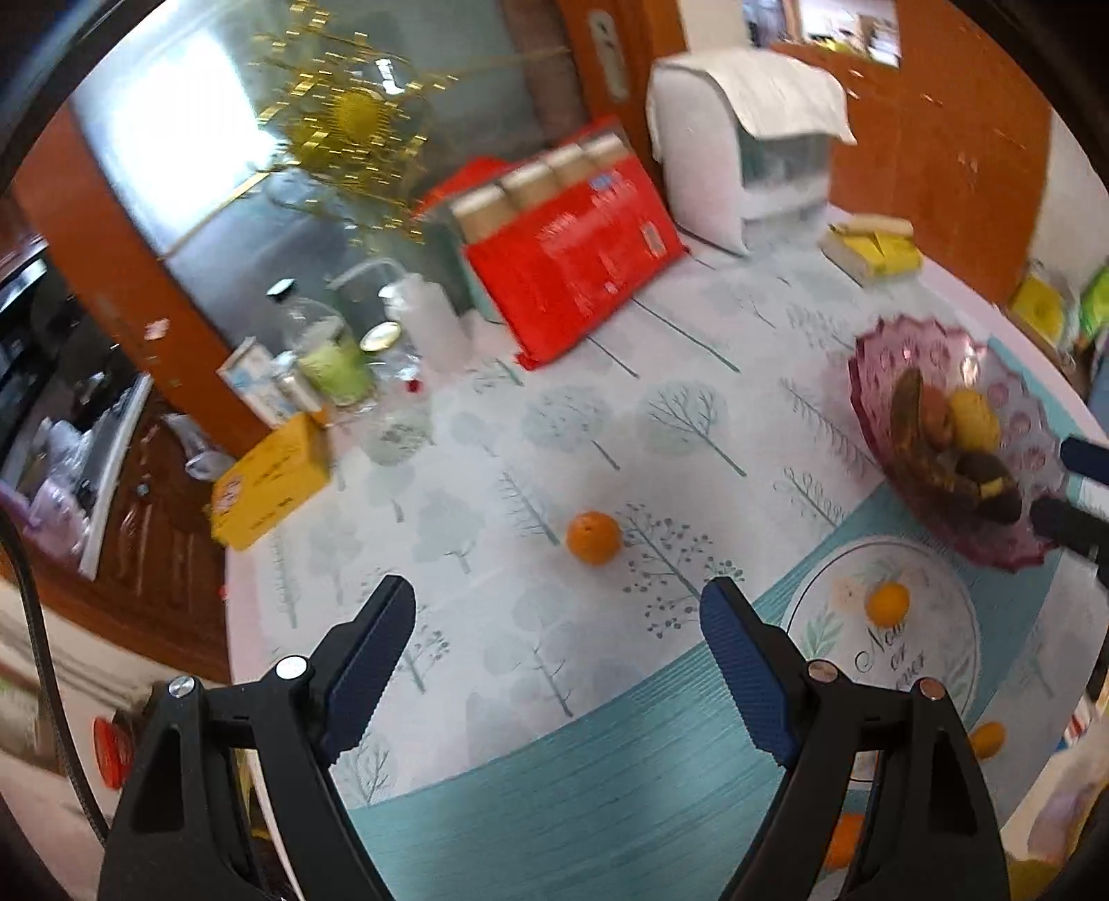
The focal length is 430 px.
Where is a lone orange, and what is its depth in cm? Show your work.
Position in the image: (593, 538)
Edges: (571, 520), (616, 554)
Apparent size = √((616 − 571)² + (554 − 520)²) = 56 px
Real size ≈ 4.4 cm
Depth = focal length × real size ÷ apparent size = 430 × 4.4 ÷ 56 = 33.8 cm
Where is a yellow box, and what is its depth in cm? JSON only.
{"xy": [271, 482], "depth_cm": 42.3}
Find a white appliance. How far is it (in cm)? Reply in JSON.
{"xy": [749, 146], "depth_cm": 36.0}
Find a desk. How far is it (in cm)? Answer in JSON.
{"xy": [624, 798], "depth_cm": 22.8}
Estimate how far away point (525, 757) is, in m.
0.261
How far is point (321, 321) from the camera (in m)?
0.429
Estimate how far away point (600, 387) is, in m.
0.433
